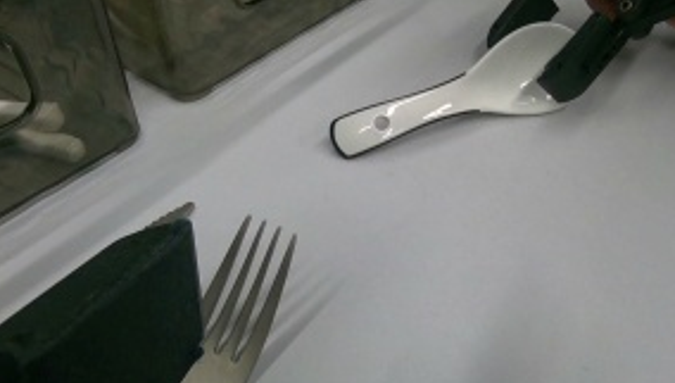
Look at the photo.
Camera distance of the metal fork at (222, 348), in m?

Approximately 0.156 metres.

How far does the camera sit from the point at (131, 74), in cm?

About 25.0 centimetres from the camera.

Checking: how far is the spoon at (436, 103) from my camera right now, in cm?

I'd estimate 23.2 centimetres.

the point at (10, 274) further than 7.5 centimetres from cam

Yes.

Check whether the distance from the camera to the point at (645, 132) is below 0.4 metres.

Yes.

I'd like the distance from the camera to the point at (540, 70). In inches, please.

9.5 inches.

